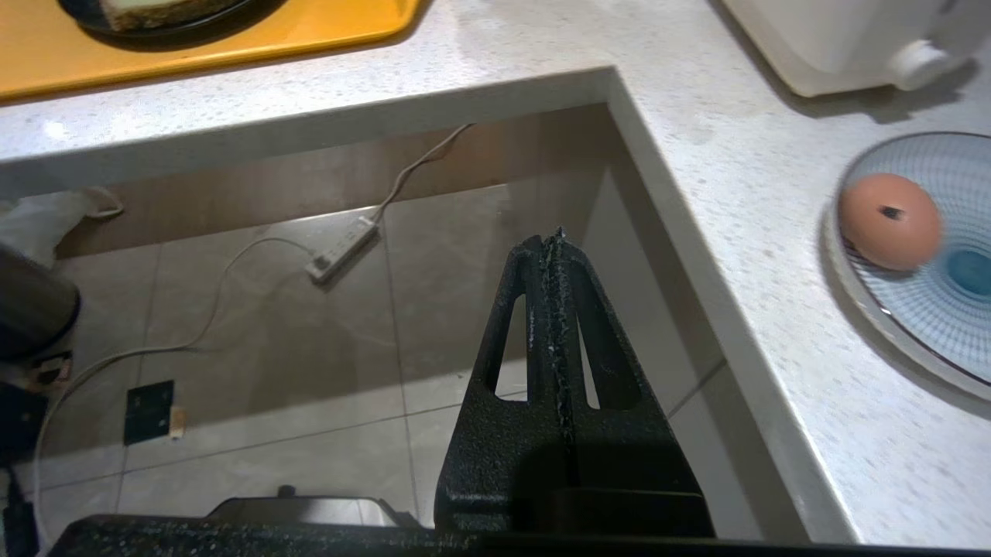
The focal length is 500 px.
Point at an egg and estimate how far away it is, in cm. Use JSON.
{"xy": [889, 213], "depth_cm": 26.2}
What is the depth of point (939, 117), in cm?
35.8
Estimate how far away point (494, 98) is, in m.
0.400
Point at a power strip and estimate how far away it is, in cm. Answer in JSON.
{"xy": [328, 261], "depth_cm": 124.2}
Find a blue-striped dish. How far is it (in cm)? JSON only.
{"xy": [930, 300], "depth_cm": 27.6}
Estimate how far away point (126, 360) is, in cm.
116.1
